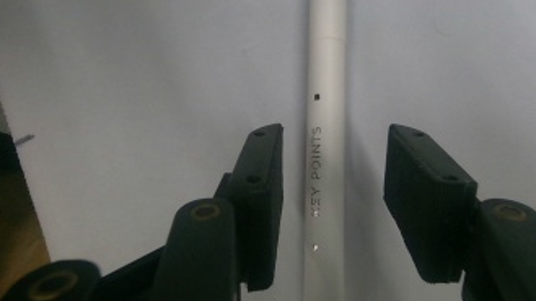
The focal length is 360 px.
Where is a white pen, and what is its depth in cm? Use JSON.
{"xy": [326, 98], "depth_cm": 11.8}
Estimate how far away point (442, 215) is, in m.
0.07
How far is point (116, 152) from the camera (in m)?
0.13
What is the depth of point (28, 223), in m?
0.23
